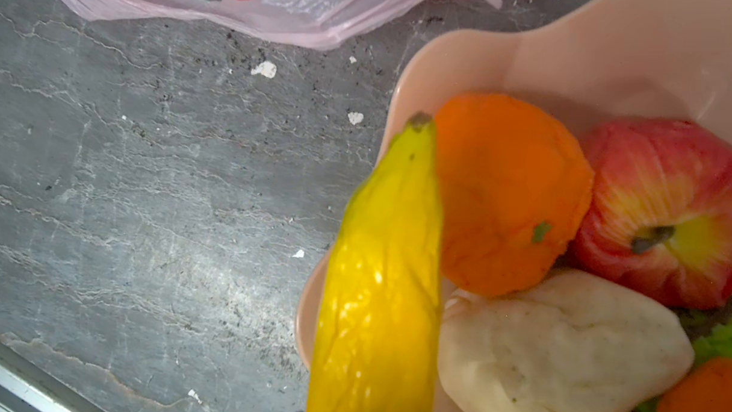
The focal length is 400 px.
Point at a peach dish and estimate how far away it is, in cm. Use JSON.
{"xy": [691, 9], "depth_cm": 14.4}
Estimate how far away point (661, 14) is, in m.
0.146
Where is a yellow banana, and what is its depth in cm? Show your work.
Pixel: (378, 309)
Edges: (315, 335), (437, 344)
Apparent size = √((437 − 315)² + (344 − 335)²) = 122 px
Physical size ≈ 2.4 cm
Distance from the camera = focal length × physical size / apparent size = 400 × 2.4 / 122 = 7.9 cm
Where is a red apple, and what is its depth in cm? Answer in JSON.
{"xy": [678, 209], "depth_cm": 12.7}
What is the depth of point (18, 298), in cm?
21.9
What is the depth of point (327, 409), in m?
0.078
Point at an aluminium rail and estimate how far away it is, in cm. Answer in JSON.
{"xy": [2, 404], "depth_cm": 22.1}
